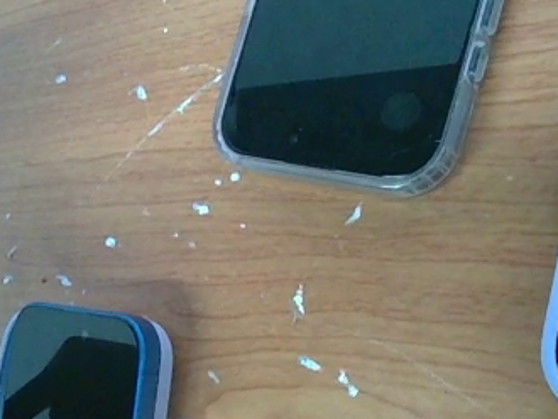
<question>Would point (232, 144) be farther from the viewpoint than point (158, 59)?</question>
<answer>No.</answer>
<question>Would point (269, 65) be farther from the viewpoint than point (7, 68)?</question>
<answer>No.</answer>
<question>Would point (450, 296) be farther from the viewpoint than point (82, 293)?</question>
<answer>No.</answer>
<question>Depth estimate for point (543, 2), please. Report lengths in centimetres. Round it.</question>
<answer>17 cm.</answer>
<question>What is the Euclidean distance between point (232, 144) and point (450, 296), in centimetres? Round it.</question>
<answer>8 cm.</answer>
